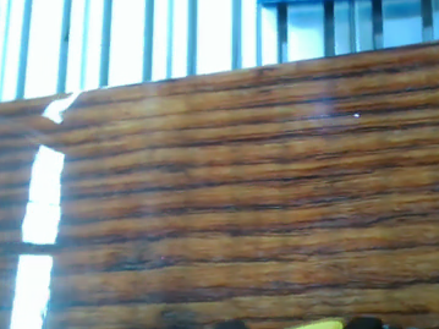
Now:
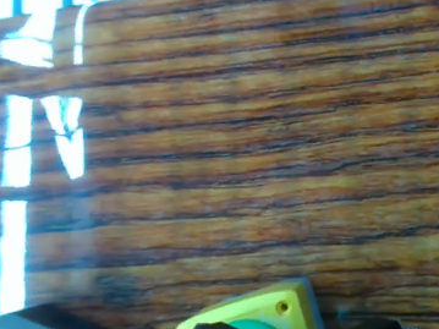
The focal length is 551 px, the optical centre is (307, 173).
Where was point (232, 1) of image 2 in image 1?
[287, 80]
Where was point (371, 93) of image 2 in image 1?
[404, 158]
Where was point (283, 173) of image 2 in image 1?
[327, 224]
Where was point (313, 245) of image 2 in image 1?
[352, 288]
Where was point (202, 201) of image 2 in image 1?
[256, 247]
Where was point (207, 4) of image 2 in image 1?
[265, 82]
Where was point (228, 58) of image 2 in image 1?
[282, 126]
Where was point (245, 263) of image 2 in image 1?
[292, 303]
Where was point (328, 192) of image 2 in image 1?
[366, 242]
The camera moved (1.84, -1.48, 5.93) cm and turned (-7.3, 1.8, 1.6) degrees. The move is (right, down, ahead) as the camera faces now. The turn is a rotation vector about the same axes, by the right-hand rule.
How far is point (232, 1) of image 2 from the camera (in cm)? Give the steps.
Match in image 1: (287, 80)
Lens distortion: small
With the camera's turn undone = (287, 80) rotated by (7.3, -1.8, -1.6) degrees = (265, 6)
Disparity in x = 265 - 232 = 33 px
Pixels from centre = 265 - 307 = -42 px
Depth = (focal length · move right - pixels from centre · move ahead) / disparity = (551 · 1.84 - (-42) · 5.93) / 33 = (1013.84 - (-249.06)) / 33 = 1262.9 / 33 = 38.3 cm
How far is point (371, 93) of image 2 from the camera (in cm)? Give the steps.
Match in image 1: (404, 158)
Lens distortion: small
With the camera's turn undone = (404, 158) rotated by (7.3, -1.8, -1.6) degrees = (386, 85)
Disparity in x = 386 - 371 = 15 px
Pixels from centre = 386 - 307 = 79 px
Depth = (focal length · move right - pixels from centre · move ahead) / disparity = (551 · 1.84 - 79 · 5.93) / 15 = (1013.84 - 468.47) / 15 = 545.37 / 15 = 36.4 cm
